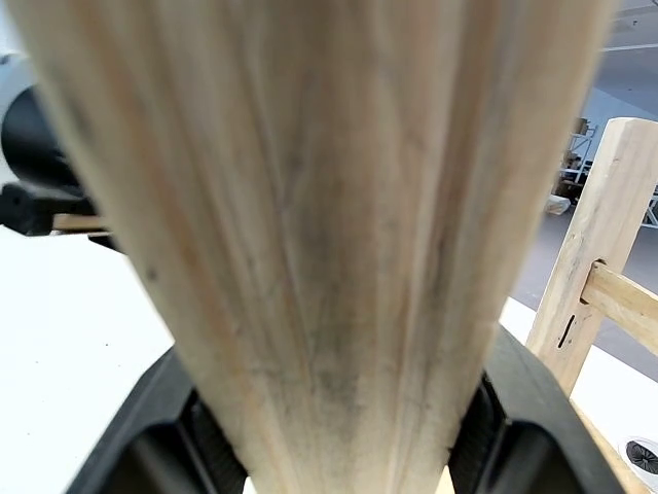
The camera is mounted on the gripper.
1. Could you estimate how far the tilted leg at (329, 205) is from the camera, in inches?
1.7in
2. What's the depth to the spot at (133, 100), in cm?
3.9cm
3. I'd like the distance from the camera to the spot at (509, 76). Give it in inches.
1.4in
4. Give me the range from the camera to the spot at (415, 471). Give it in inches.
2.7in
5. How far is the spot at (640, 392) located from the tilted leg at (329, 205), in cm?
42.9cm
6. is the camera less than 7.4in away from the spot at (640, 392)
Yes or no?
no
